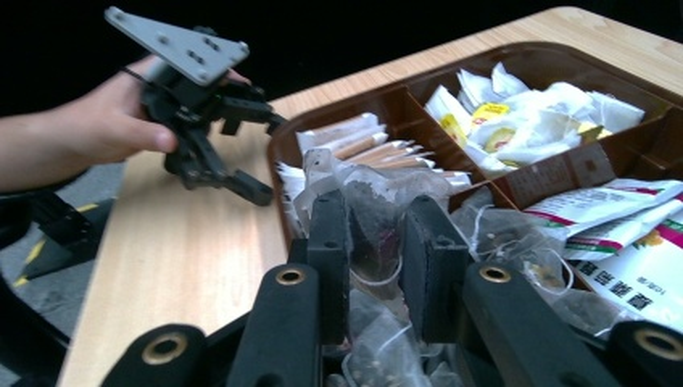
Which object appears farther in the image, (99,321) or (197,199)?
(197,199)

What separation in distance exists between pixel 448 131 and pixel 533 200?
7.9 cm

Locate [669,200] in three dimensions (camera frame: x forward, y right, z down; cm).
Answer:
(17.9, 16.9, 0.4)

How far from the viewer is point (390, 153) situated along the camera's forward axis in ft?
0.891

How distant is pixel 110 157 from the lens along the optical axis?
302 millimetres

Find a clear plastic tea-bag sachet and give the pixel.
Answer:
(371, 212)

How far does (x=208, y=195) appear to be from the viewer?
1.116ft

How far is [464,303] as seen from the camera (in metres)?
0.072

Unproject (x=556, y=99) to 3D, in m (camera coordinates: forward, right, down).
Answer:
(0.252, 0.156, -0.068)

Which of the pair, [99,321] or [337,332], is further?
[99,321]

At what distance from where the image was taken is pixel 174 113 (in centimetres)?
28.5

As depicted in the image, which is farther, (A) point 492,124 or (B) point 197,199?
(B) point 197,199

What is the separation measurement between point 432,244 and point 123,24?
257 mm

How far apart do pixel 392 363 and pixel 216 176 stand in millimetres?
203

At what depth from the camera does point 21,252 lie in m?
1.296

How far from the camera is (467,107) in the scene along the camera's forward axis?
0.953ft

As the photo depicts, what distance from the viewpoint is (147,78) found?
0.274 metres

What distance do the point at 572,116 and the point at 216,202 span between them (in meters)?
0.301
